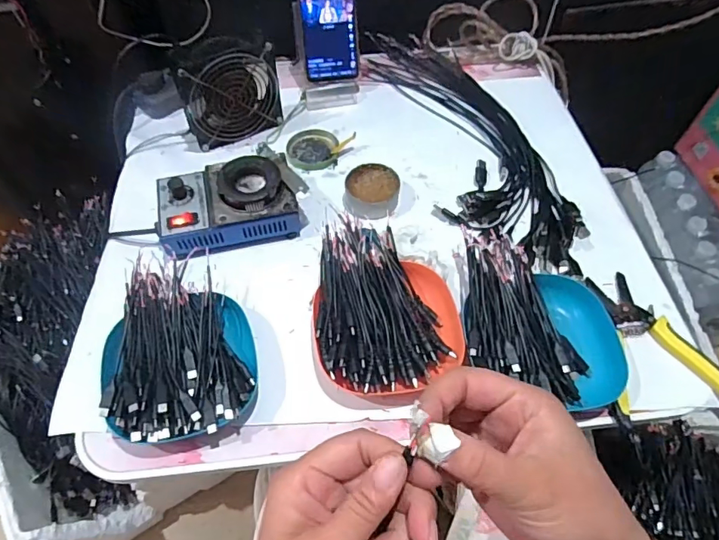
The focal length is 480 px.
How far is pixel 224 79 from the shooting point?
0.581 meters

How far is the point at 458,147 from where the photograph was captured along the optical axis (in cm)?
62.7

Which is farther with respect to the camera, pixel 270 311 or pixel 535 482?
pixel 270 311

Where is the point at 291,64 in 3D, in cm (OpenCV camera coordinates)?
(-10.2, -30.4, 73.3)

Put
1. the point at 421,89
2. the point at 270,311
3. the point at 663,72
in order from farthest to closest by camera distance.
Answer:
the point at 663,72, the point at 421,89, the point at 270,311

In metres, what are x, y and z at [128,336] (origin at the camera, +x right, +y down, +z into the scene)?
(-0.213, 0.062, 0.432)

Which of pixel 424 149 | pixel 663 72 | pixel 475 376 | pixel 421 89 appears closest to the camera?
pixel 475 376

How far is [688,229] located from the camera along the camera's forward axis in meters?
0.924

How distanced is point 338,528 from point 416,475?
4.5 cm

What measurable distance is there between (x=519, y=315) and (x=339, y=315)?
0.169 metres

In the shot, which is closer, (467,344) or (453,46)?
(467,344)

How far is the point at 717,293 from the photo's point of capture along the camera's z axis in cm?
88.3

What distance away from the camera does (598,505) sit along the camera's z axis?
9.06 inches

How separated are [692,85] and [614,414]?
2.637 feet

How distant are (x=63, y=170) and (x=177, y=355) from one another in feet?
1.814

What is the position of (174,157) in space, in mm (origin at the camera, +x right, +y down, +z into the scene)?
(-238, -143, 619)

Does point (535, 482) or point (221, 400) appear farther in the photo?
point (221, 400)

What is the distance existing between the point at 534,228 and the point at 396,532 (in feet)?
1.320

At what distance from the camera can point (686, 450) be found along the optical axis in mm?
627

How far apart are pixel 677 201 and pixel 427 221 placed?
669 millimetres

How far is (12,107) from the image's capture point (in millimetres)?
715

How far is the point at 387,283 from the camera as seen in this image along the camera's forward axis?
0.477 meters

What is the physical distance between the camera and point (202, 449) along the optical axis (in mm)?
412
